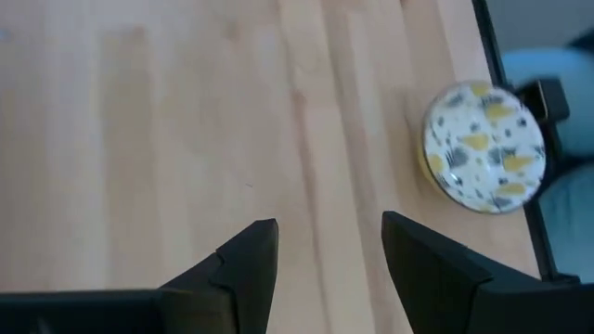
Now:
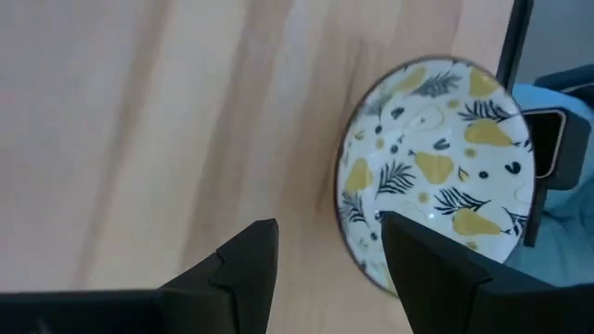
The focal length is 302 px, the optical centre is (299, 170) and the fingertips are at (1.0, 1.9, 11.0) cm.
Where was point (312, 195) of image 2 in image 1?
[414, 185]
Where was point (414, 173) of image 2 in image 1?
[466, 149]
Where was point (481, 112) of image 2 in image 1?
[487, 103]
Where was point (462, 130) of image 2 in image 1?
[482, 114]
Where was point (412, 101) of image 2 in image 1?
[447, 113]
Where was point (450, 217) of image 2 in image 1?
[501, 164]
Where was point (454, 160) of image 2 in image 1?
[486, 133]
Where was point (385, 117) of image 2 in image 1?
[435, 126]
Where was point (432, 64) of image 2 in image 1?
[448, 93]
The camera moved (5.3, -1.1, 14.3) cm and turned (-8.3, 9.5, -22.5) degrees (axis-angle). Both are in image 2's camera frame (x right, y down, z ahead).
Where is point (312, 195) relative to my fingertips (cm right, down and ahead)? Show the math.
Match in image 1: (414, 185)
Lens distortion: small
Without the rotation = (414, 185) rotated by (8.3, -9.5, 22.5) degrees = (355, 174)
Parallax in x = 355 - 312 = 43 px
Pixels from centre = 355 - 299 = 56 px
Depth = (focal length × move right - pixels from centre × move ahead) / parallax = (302 × 5.3 - 56 × 14.3) / 43 = (1600.6 - 800.8) / 43 = 799.8 / 43 = 18.6 cm
Right of the camera = (x - centre x) × depth / focal length = (312 - 299) × 18.6 / 302 = 0.8 cm
Down from the camera = (y - centre y) × depth / focal length = (195 - 170) × 18.6 / 302 = 1.5 cm
Offset = (right, down, depth) - fingertips = (0.8, 1.5, 18.6) - (1.0, 1.9, 11.0) = (-0.2, -0.4, 7.6) cm
Would closing now pinch that exact spot? no
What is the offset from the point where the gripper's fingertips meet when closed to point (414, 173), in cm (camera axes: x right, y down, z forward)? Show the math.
Match in image 1: (466, 149)
Lens distortion: small, but the parallax is too slight for a reliable depth
Depth by eye ≈ 19.1 cm
Right of the camera = (x - centre x) × depth / focal length = (414 - 299) × 19.1 / 302 = 7.3 cm
Down from the camera = (y - centre y) × depth / focal length = (173 - 170) × 19.1 / 302 = 0.2 cm
Offset = (right, down, depth) - fingertips = (7.3, 0.2, 19.1) - (1.0, 1.9, 11.0) = (6.3, -1.7, 8.1) cm
Would closing now pinch that exact spot? no
